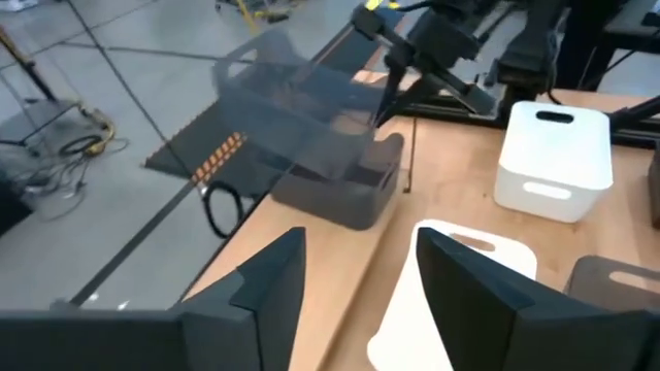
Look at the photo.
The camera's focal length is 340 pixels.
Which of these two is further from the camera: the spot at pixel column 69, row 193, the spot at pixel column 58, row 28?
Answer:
spot at pixel column 58, row 28
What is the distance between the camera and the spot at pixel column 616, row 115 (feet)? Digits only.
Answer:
2.0
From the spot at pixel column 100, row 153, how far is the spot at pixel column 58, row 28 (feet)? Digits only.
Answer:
10.0
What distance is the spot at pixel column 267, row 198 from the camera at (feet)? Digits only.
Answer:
1.8
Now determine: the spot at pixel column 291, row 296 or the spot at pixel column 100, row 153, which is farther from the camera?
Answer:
spot at pixel column 100, row 153
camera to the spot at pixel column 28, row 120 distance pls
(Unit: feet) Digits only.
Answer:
10.2
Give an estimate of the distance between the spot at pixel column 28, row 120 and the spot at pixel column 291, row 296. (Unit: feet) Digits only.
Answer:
13.8
